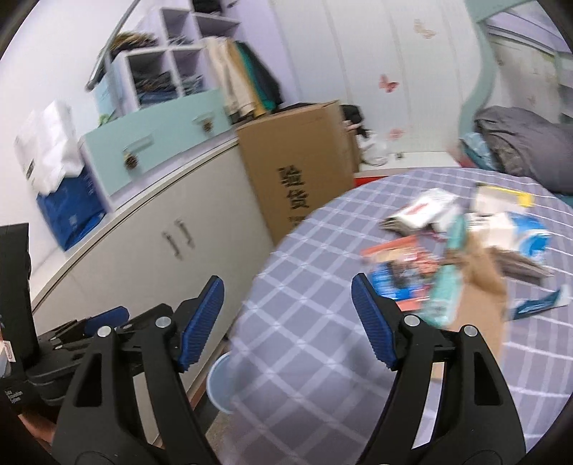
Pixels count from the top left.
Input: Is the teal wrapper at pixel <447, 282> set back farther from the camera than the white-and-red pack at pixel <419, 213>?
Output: no
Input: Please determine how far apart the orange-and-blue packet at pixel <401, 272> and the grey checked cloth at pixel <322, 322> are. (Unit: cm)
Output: 8.4 cm
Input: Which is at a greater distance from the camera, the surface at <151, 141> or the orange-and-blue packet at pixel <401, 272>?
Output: the surface at <151, 141>
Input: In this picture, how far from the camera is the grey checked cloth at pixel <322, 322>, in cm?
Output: 18.2 cm
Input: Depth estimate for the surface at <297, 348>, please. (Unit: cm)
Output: 16.5 cm
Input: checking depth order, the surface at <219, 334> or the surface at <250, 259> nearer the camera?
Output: the surface at <219, 334>
